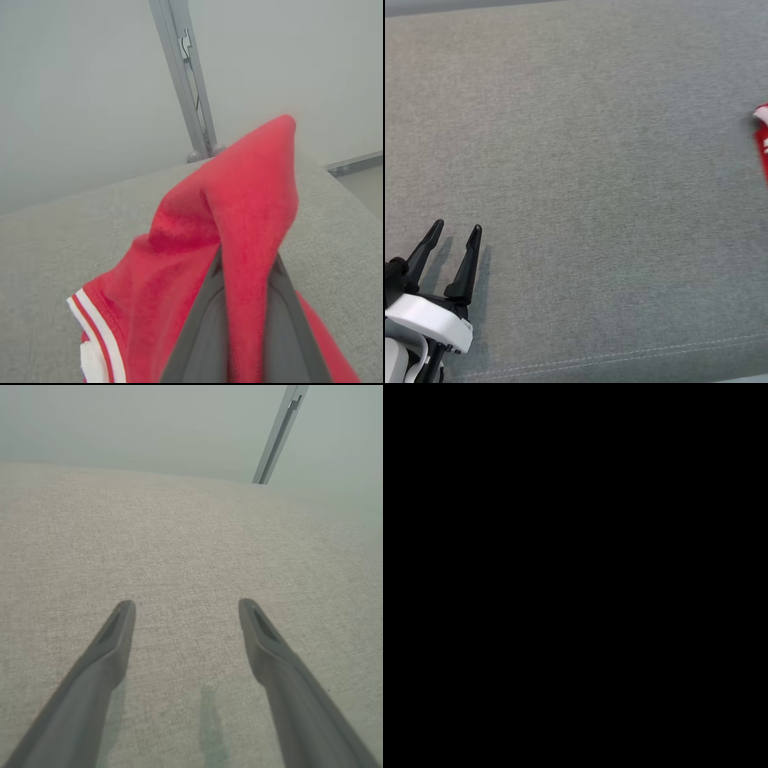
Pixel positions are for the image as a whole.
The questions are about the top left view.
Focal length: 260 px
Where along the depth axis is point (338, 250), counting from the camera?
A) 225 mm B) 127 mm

A) 225 mm

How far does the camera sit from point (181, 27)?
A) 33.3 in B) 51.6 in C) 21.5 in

C) 21.5 in

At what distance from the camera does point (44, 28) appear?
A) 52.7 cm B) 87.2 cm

A) 52.7 cm

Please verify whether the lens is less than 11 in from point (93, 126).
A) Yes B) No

B) No

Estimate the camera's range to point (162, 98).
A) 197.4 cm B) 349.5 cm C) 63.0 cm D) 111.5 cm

C) 63.0 cm

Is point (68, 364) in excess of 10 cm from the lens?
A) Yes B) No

A) Yes

